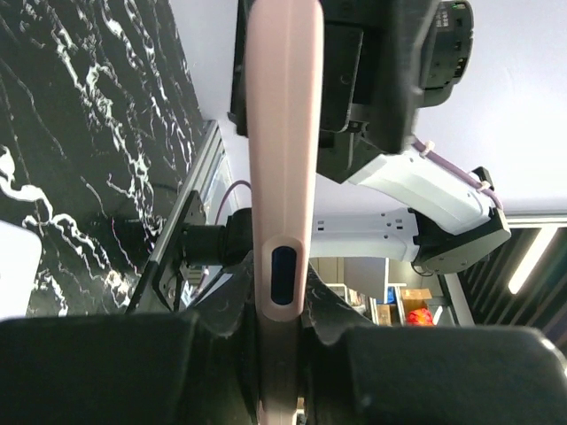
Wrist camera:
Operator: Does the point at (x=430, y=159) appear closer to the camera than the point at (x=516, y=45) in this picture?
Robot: Yes.
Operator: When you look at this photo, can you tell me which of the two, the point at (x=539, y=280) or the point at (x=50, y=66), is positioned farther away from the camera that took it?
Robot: The point at (x=539, y=280).
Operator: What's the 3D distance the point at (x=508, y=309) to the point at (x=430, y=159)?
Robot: 4.176 meters.
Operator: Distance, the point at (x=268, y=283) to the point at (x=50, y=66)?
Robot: 0.308 meters.
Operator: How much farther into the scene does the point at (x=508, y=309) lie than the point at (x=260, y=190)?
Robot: 3.620 meters.
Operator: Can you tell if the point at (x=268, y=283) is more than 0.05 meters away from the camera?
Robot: Yes.
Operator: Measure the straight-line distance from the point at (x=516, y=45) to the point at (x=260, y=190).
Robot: 0.712 meters.
